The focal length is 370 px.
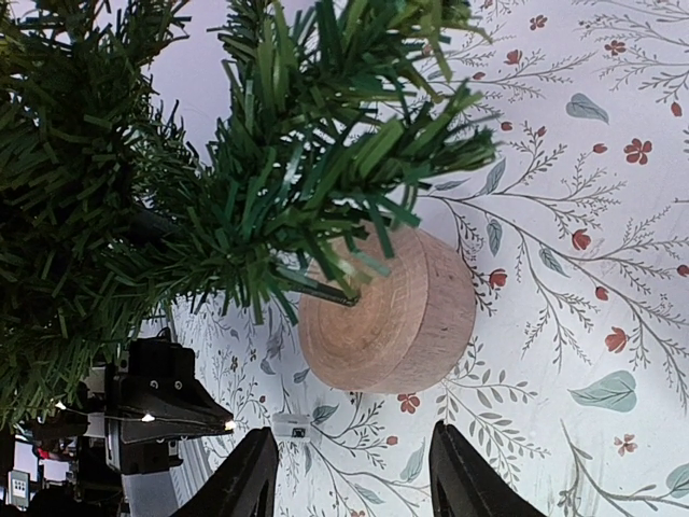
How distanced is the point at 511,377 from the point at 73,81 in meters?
0.223

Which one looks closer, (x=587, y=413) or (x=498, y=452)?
(x=587, y=413)

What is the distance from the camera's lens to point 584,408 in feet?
0.456

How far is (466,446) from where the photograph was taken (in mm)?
77

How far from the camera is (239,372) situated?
39.0 centimetres

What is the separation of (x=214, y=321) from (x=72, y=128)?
17.14 inches

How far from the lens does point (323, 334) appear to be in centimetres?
22.2

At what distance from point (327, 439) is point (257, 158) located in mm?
238

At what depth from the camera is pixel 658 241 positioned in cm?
13.2

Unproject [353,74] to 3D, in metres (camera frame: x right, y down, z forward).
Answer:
(0.002, -0.038, 0.070)

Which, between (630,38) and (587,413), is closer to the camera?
(587,413)

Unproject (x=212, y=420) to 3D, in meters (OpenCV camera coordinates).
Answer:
(-0.077, 0.095, 0.188)

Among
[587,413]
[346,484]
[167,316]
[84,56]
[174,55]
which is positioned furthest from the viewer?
[167,316]

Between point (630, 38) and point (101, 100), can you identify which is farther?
point (630, 38)

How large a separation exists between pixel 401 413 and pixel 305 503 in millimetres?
127

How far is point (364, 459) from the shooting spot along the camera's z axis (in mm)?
227

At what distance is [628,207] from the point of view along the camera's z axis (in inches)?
5.84

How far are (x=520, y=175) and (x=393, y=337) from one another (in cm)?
12.5

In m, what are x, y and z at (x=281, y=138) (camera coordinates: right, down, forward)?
(-0.015, -0.028, 0.083)

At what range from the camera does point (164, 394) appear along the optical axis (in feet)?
0.640

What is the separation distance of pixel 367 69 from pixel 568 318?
157 millimetres

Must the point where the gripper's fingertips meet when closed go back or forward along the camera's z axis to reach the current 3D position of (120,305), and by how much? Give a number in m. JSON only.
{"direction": "forward", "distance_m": 0.021}

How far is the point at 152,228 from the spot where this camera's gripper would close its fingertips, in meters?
0.093

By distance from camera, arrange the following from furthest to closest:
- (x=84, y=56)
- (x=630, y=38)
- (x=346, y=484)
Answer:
1. (x=346, y=484)
2. (x=630, y=38)
3. (x=84, y=56)

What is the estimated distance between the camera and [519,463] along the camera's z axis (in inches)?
6.01

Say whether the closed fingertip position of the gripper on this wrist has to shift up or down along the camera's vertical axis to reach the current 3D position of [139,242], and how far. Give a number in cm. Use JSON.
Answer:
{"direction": "up", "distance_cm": 5.7}

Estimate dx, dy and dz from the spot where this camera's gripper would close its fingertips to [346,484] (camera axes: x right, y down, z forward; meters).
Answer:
(-0.002, 0.112, 0.137)
